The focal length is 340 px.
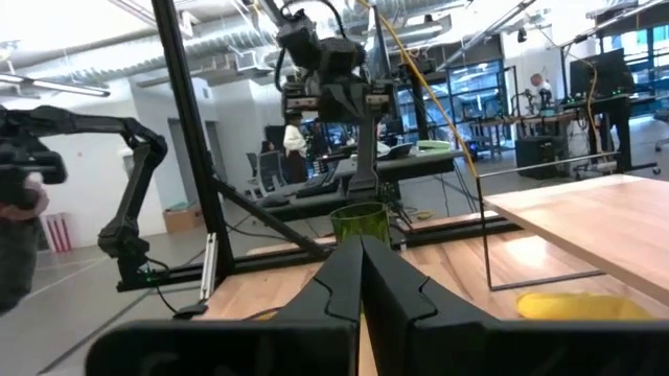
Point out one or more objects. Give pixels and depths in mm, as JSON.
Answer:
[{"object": "shelf", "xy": [585, 214], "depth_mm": 351}]

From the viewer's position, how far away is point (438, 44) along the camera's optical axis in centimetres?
513.8

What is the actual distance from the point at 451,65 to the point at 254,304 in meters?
5.352

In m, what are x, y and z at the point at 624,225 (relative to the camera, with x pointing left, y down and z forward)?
(-0.268, 0.031, 0.307)

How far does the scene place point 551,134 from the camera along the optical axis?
15.292 feet

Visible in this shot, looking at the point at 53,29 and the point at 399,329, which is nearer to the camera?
the point at 399,329

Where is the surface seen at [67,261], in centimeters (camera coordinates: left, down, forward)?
(384.6, 102.5, 488.6)

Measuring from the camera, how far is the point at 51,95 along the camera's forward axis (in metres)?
4.873

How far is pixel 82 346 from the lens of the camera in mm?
2456

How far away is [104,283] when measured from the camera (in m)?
3.703

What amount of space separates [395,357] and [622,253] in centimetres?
28.4

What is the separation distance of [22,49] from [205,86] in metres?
2.188

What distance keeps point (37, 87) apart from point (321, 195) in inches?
214.44

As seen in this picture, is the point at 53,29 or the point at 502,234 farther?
the point at 53,29

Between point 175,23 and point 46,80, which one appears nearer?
point 175,23

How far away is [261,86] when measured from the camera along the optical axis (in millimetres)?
5418

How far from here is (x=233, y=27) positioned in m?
4.506

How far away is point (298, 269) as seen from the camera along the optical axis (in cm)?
74.5
